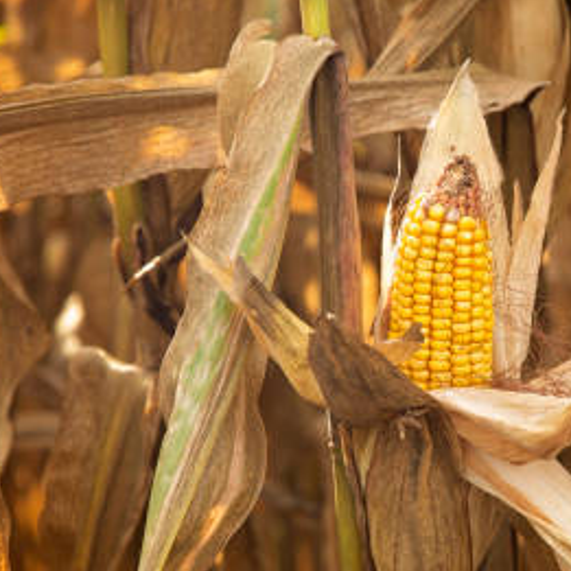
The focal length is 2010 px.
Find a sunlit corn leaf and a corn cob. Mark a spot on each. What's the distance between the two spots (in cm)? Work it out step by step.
Sunlit corn leaf: pixel (187, 550), depth: about 90.6 cm
Corn cob: pixel (445, 283), depth: about 92.1 cm
Gap across the image: about 16.8 cm
Depth gap = 92.1 - 90.6 = 1.5 cm
Straight-line distance = sqrt(gap across the image^2 + depth gap^2) = sqrt(16.8^2 + 1.5^2) = 16.9 cm
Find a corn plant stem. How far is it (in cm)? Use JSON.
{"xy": [353, 569], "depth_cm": 96.8}
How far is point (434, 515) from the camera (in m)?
0.951
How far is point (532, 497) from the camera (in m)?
0.934
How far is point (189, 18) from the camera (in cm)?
117.4
